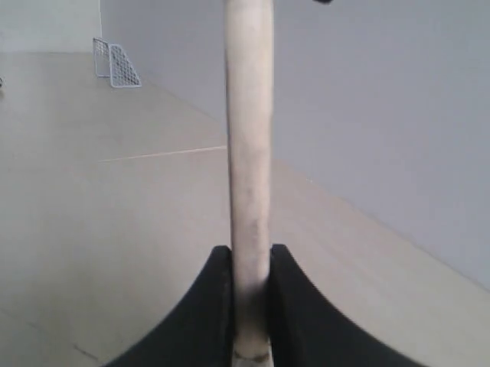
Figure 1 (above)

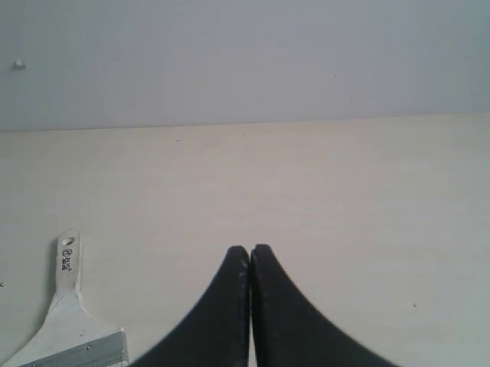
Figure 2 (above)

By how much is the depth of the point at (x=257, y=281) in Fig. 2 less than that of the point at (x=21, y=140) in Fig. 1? 56 cm
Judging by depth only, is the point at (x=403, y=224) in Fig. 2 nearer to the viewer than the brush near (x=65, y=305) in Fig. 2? no
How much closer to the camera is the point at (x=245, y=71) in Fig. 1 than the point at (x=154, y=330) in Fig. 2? 25 cm
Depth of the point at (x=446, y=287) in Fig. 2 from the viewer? roughly 35 cm
